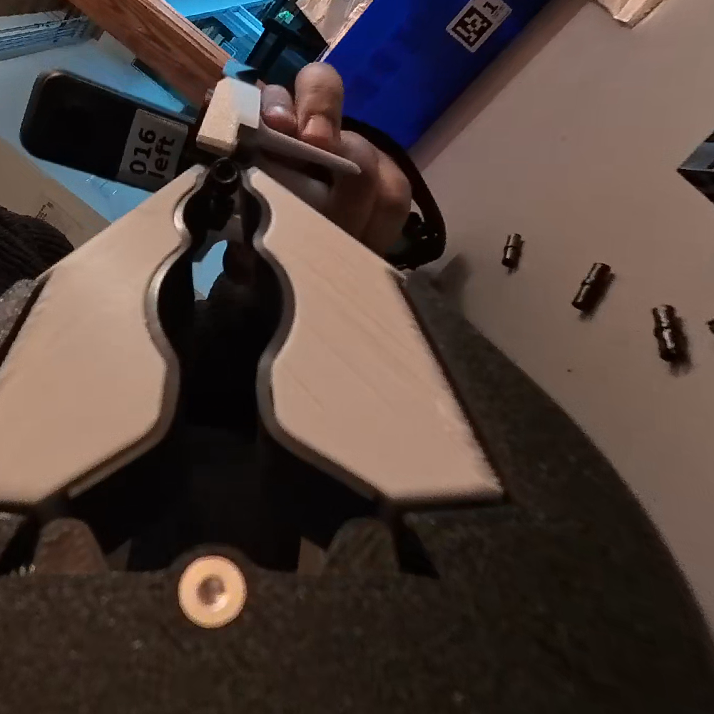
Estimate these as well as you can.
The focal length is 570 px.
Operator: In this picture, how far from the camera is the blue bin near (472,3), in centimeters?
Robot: It's 42 cm away.
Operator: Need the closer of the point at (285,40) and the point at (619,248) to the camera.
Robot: That's the point at (619,248).
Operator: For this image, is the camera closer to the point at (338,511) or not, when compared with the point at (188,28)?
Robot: Yep.
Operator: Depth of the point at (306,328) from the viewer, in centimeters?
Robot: Looks like 9 cm.
